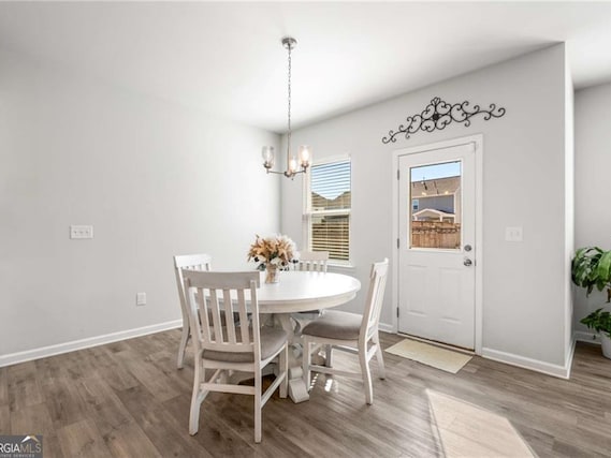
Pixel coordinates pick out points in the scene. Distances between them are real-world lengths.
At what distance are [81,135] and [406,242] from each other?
11.7 ft

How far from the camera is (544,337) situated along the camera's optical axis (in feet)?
8.38

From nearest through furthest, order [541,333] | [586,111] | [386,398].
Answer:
[386,398]
[541,333]
[586,111]

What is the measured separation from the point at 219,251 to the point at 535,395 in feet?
11.9

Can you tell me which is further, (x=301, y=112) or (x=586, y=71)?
(x=301, y=112)

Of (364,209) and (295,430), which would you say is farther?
(364,209)

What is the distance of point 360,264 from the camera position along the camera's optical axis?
3958mm

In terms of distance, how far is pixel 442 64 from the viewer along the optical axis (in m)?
2.86

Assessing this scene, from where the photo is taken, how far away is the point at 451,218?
3.13 m

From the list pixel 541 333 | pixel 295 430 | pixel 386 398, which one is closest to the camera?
pixel 295 430

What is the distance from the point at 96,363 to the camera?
9.37 feet

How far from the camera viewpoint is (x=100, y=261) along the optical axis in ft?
11.0

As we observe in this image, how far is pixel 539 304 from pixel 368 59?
2.62m

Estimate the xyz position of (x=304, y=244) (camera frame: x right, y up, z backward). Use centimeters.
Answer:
(-1, -22, -468)

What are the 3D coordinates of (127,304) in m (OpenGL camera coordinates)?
(-1.95, -0.83, -3.52)

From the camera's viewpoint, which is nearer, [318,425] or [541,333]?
[318,425]

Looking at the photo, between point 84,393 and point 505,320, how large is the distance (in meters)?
3.47

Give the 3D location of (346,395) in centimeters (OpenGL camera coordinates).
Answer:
(30, -119, -223)

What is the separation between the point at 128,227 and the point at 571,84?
16.0ft

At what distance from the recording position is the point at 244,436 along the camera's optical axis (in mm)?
1821

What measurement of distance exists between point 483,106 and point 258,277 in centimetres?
270

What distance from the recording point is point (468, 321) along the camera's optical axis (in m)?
2.99

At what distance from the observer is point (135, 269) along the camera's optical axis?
11.8 ft
